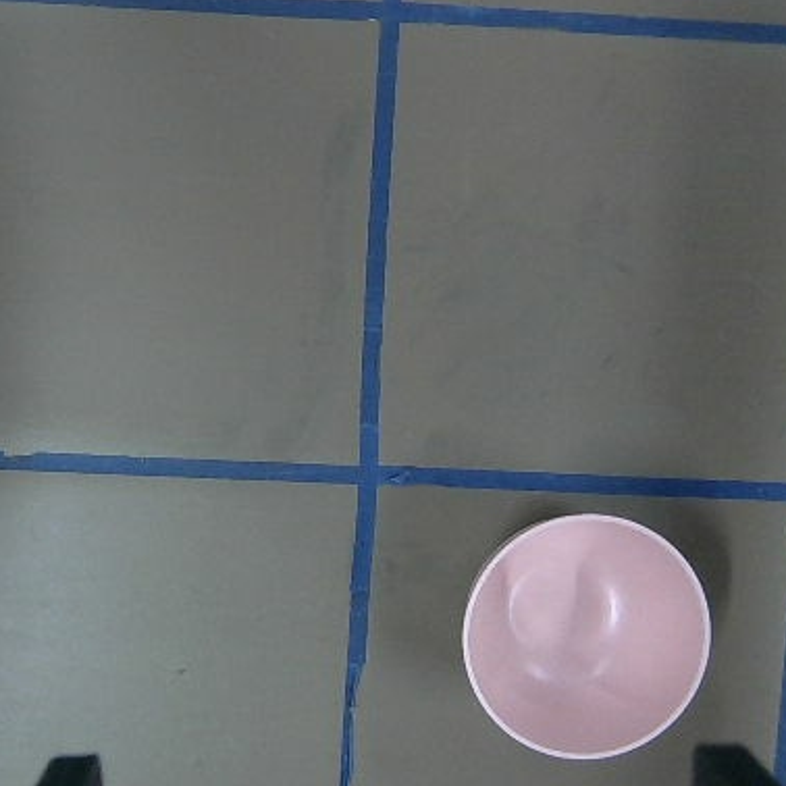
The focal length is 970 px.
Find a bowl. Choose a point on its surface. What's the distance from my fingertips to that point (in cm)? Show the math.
Where the fingertips would meet: at (392, 772), depth ≈ 16.0 cm
Bowl: at (587, 620), depth ≈ 51.1 cm
Forward = object depth - fingertip depth = 51.1 - 16.0 = 35.1 cm
Right of the fingertips ≈ 13.0 cm
Down from the fingertips ≈ 4.6 cm
Total distance = √(forward² + right² + down²) = √(35.1² + 13.0² + 4.6²) = 37.7 cm
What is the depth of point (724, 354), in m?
0.504
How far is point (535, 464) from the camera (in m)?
0.507
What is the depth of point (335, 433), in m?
0.502
